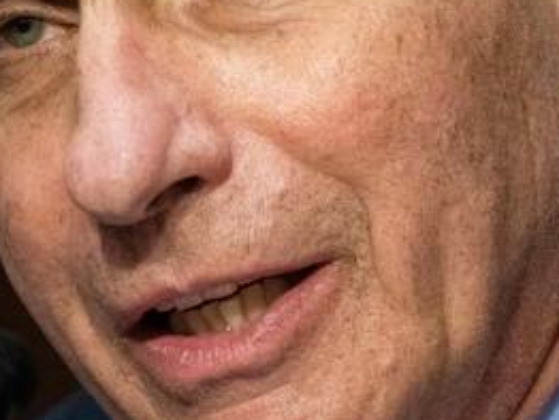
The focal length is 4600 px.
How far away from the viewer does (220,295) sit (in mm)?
4251

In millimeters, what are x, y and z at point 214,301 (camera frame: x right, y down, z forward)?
(-61, 86, 4332)

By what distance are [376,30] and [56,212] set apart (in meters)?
0.39

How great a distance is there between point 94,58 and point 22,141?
316mm

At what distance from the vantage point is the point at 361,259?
4.20m

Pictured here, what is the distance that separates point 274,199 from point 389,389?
0.80 feet

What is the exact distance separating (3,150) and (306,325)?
46cm

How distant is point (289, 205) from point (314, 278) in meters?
0.10

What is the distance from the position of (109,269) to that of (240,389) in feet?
0.55

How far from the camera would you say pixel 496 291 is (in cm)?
437

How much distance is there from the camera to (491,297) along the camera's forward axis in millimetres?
4359

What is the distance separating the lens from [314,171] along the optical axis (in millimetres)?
4131

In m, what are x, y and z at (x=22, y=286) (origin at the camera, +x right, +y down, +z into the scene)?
(-0.26, 0.08, 4.59)

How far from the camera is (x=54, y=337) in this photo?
4.63m

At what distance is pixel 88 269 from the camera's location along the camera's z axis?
4352 millimetres

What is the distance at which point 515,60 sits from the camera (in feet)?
14.3

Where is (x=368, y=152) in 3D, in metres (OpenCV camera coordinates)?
(0.08, -0.05, 4.16)

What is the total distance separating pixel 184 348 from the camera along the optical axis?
14.1ft
